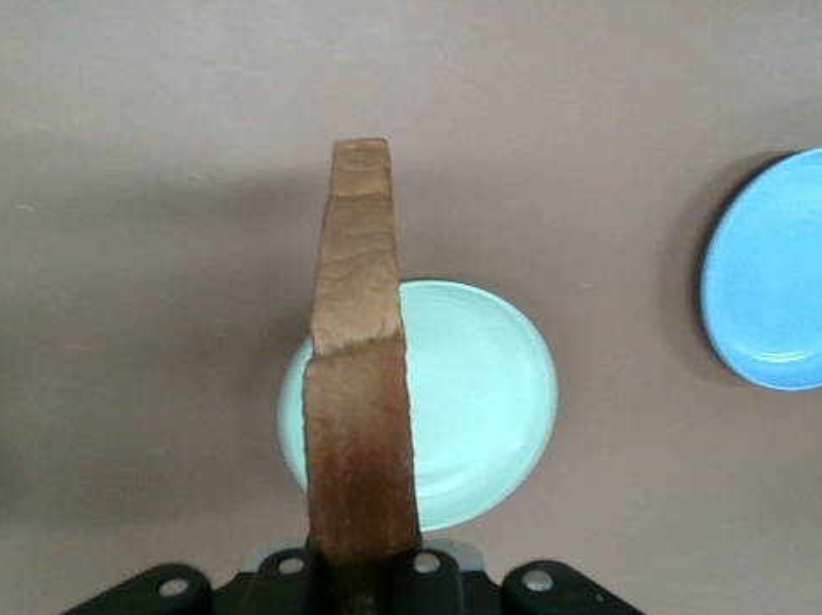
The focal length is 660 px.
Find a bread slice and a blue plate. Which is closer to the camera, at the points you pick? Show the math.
Bread slice: at (363, 509), depth: about 11.5 cm
Blue plate: at (814, 263), depth: about 53.8 cm
Compare the depths: 11.5 < 53.8
Answer: bread slice
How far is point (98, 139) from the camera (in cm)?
42.1
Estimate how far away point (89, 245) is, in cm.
43.4
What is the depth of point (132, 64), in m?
0.414
